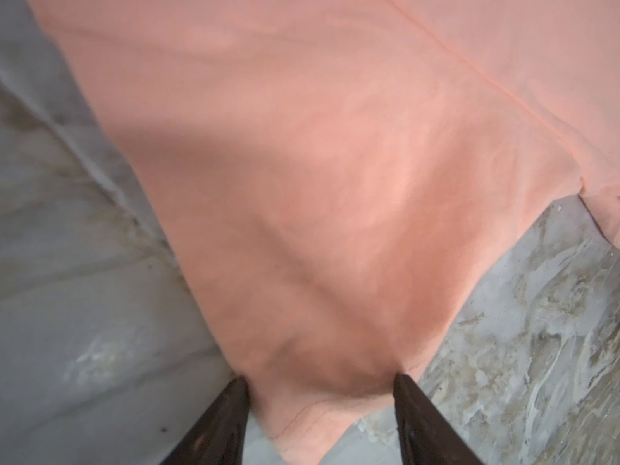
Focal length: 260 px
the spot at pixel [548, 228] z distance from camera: 14.7 cm
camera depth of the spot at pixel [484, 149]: 10.8 cm
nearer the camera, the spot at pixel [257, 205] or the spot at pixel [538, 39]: the spot at pixel [257, 205]
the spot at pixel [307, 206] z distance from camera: 9.2 cm
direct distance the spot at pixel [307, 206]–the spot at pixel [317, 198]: 0.4 cm
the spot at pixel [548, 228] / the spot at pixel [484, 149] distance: 8.3 cm
